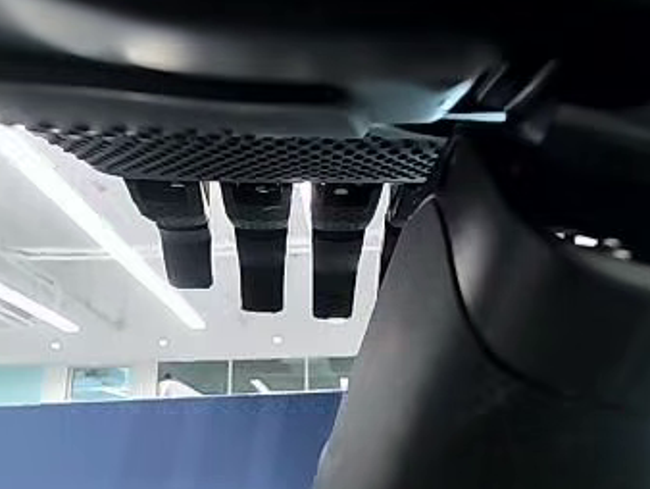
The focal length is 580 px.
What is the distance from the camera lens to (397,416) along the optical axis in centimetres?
6.8

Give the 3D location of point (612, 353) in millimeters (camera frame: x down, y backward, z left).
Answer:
(11, -58, -28)

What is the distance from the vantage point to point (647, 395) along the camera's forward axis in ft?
0.20

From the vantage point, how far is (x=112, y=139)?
0.08m

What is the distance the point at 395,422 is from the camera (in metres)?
0.07

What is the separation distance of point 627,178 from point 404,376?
0.102 feet

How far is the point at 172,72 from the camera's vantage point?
6.2 cm

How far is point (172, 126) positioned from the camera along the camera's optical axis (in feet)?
0.23

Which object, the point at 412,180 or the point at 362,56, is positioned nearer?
the point at 362,56

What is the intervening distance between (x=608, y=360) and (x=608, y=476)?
0.01 meters

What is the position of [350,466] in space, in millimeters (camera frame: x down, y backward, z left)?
(29, -74, -3)

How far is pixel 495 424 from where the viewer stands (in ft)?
0.21

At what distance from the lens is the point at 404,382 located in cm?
6.7

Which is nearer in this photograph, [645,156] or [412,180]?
[645,156]

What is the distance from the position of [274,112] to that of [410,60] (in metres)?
0.02

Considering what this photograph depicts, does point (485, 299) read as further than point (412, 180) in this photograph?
No

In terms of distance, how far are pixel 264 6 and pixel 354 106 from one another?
0.047ft

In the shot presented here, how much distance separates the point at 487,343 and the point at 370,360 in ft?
0.06

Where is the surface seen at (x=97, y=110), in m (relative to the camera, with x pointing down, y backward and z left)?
(-0.015, -0.066, 0.026)

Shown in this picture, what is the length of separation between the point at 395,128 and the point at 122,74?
3.2cm

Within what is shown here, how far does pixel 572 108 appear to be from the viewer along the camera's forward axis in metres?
0.06
